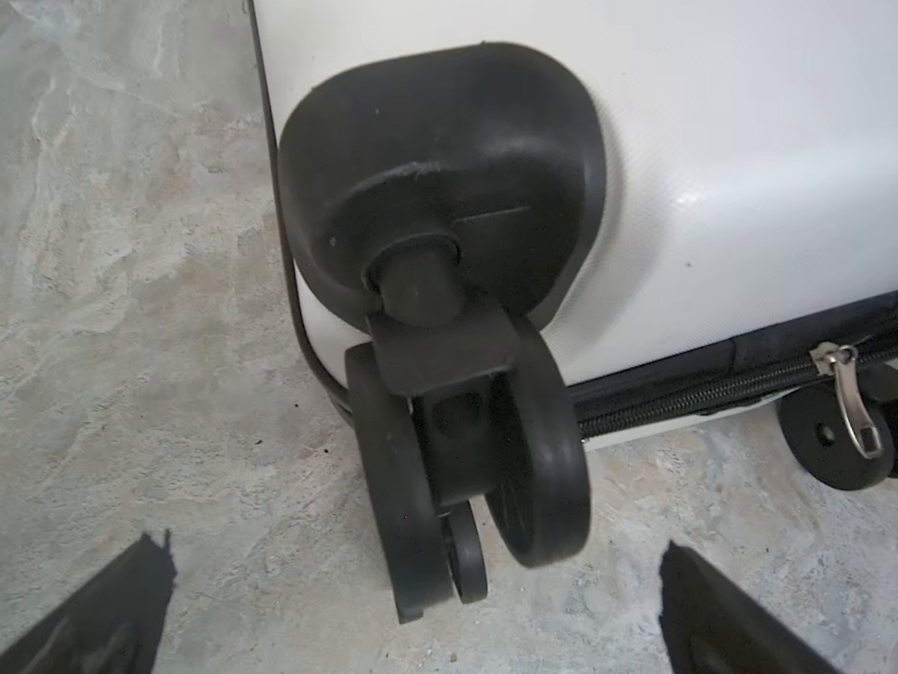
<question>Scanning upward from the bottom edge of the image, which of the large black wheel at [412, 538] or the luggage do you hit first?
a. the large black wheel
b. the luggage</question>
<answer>a. the large black wheel</answer>
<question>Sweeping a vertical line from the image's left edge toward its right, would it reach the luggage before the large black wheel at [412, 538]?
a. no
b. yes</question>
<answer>a. no</answer>
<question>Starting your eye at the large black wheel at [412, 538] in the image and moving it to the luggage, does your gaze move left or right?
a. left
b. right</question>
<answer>b. right</answer>
